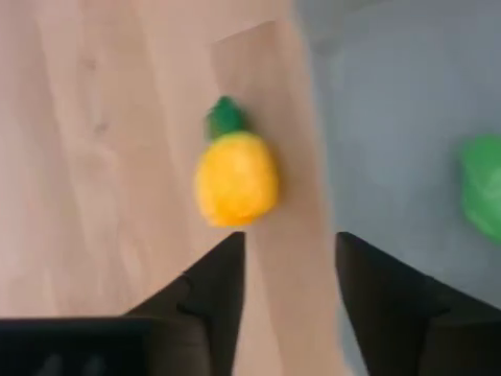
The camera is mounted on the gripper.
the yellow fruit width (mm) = 47
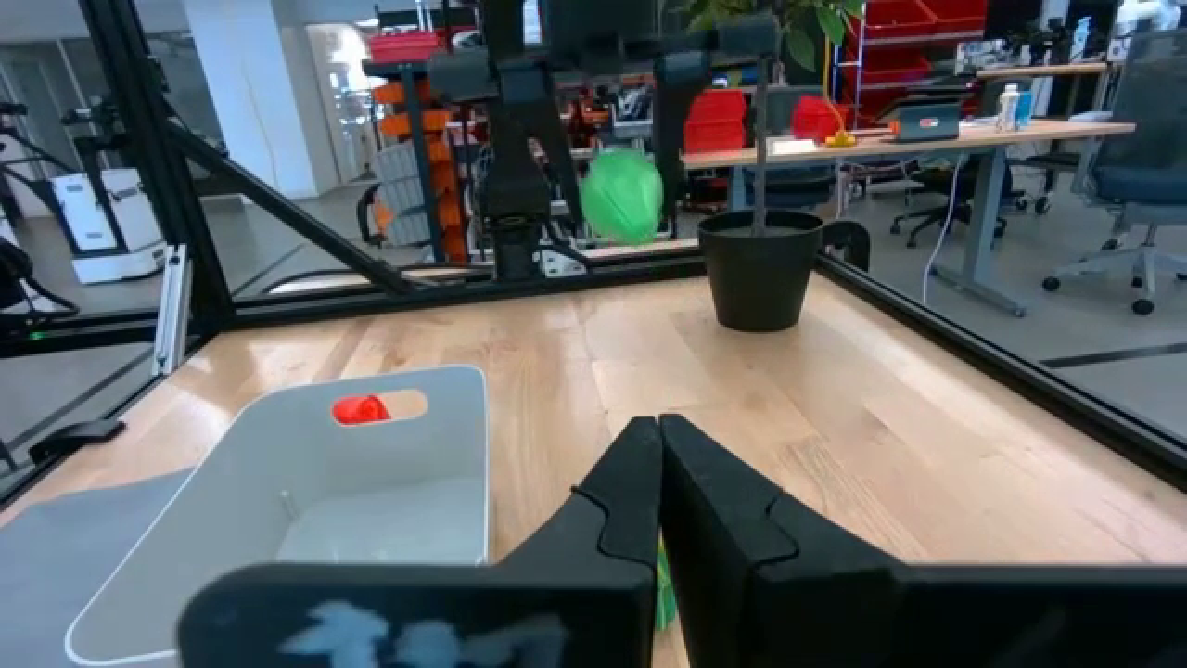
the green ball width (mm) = 43
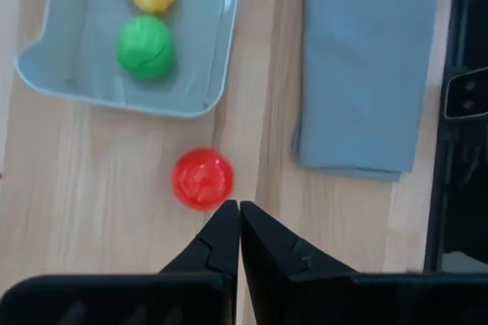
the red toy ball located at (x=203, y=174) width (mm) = 50
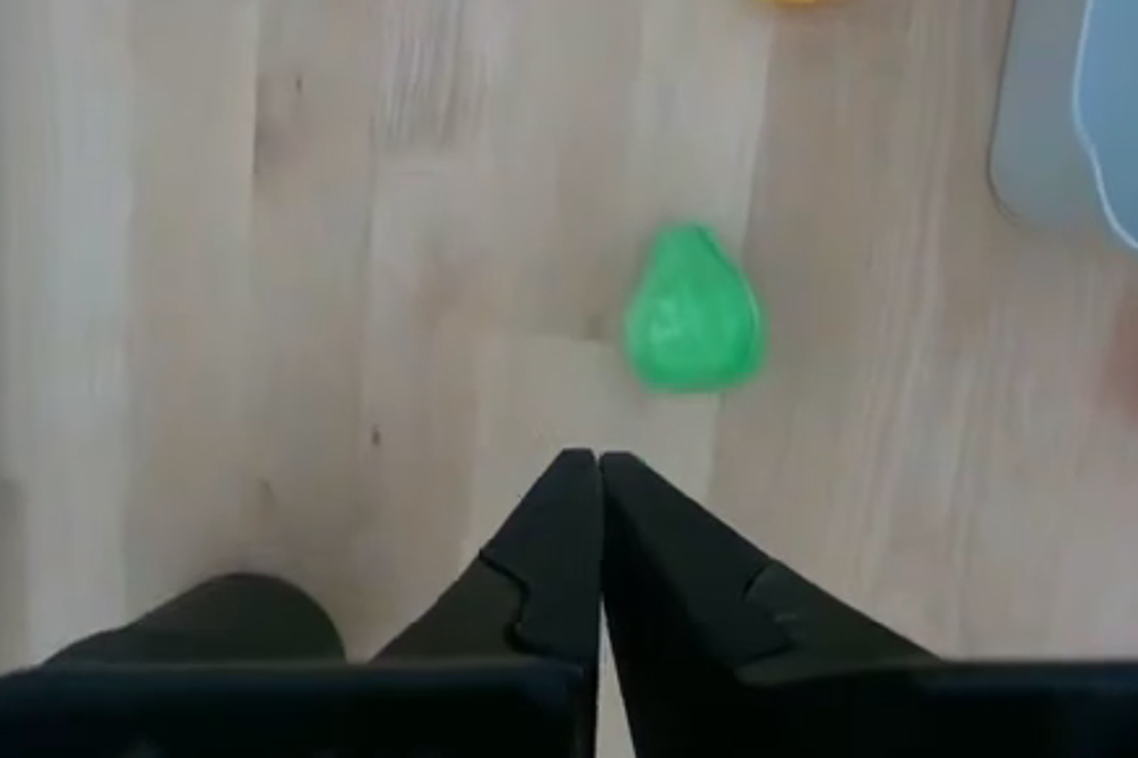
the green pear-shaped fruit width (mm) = 43
